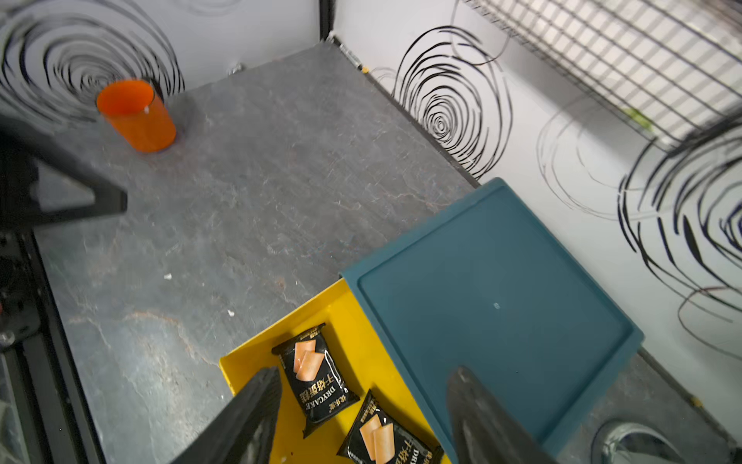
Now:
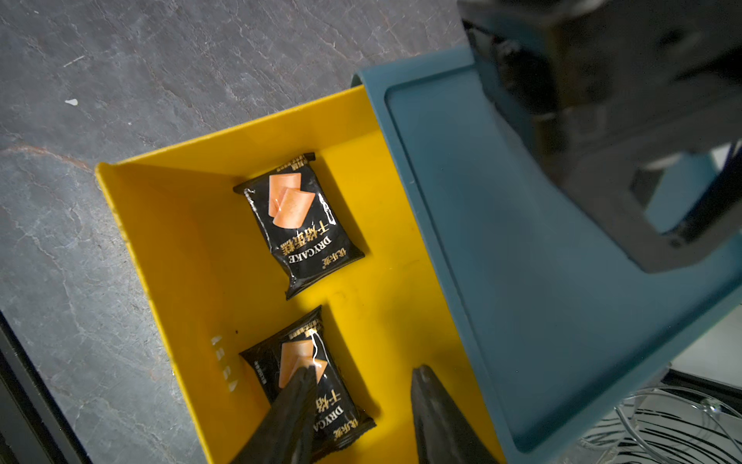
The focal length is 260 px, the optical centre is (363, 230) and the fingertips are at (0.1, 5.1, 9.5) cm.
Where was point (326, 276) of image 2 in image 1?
[331, 418]
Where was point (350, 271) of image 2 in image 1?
[348, 413]
